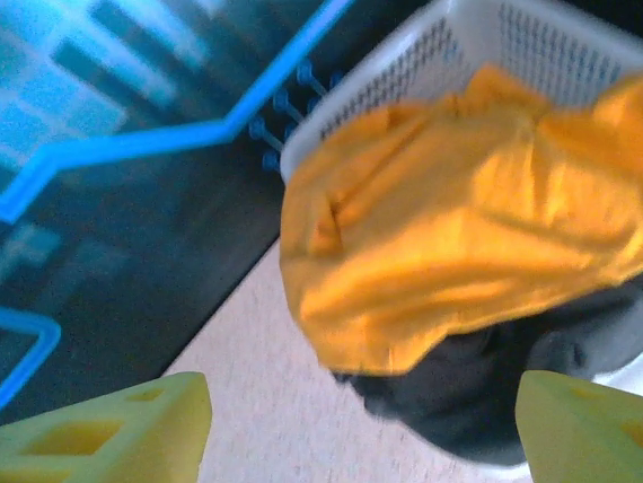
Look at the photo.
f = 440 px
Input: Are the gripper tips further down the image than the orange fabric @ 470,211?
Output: Yes.
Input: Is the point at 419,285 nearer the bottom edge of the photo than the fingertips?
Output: No.
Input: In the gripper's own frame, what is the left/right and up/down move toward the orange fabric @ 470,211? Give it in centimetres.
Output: Right 6.8cm; down 3.6cm.
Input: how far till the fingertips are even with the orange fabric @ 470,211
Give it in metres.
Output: 0.178m.
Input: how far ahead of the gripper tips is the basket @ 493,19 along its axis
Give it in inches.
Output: 15.3in.
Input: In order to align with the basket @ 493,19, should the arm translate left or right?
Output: Right.
